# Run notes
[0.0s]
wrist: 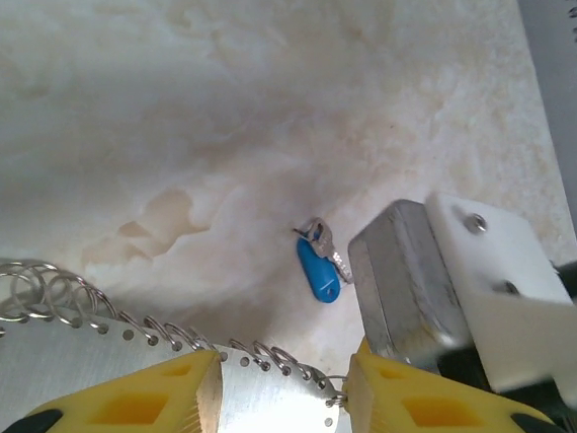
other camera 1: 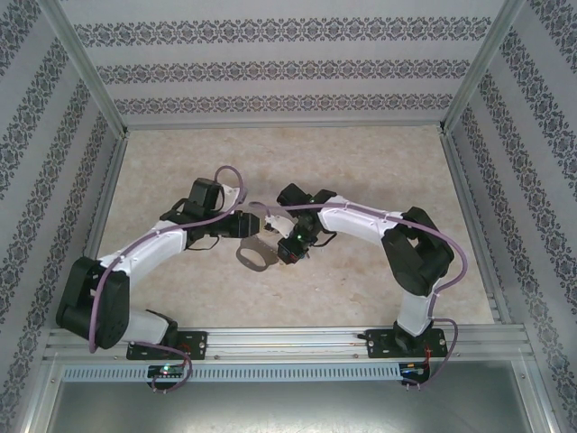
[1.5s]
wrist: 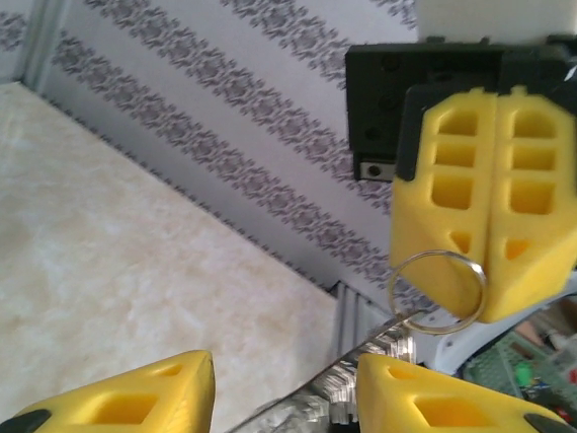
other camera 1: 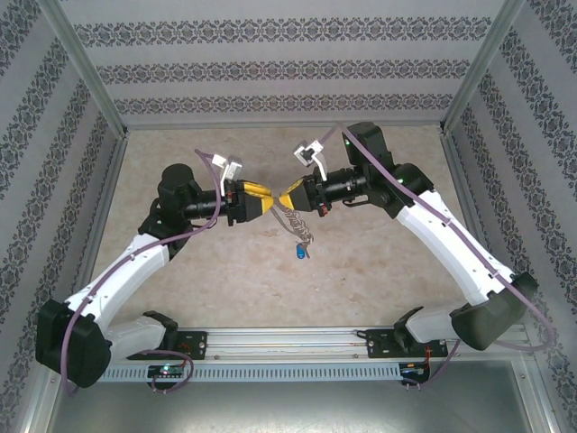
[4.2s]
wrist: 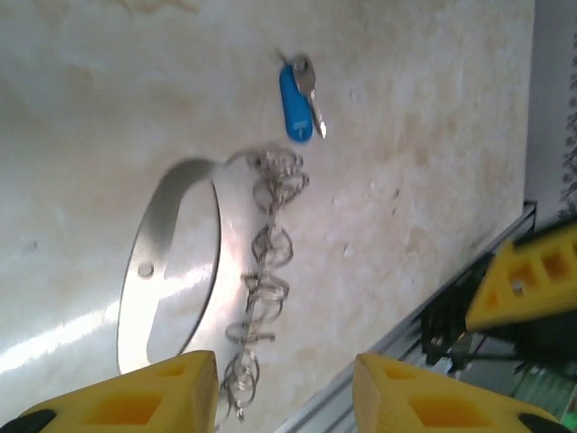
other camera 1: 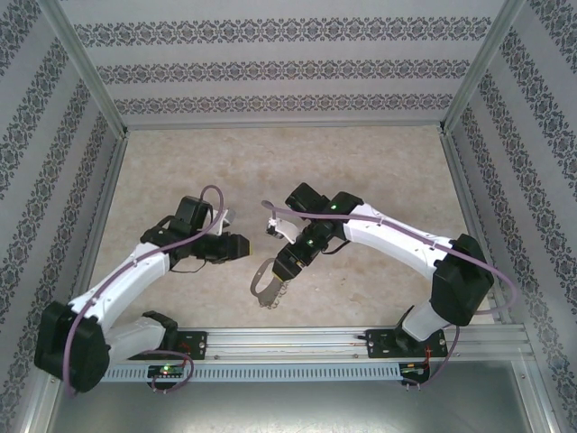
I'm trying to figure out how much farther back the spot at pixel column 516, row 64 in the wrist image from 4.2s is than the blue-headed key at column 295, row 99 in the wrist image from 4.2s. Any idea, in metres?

0.294

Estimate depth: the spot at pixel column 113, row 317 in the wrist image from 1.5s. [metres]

0.450

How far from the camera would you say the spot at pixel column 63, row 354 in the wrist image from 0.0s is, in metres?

0.154

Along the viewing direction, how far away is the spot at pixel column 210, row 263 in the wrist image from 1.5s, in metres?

0.629

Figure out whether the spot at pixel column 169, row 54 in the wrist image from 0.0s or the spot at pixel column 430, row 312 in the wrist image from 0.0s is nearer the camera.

spot at pixel column 430, row 312 in the wrist image from 0.0s

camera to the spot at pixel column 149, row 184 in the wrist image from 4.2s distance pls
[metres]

0.191

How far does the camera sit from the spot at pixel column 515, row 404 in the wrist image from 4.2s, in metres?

0.067

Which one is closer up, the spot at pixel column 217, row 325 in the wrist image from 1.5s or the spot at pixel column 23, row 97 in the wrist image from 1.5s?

spot at pixel column 217, row 325 in the wrist image from 1.5s

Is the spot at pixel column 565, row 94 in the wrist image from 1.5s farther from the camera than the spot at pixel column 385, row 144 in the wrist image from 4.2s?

nope

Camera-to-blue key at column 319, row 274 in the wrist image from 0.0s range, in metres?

0.250

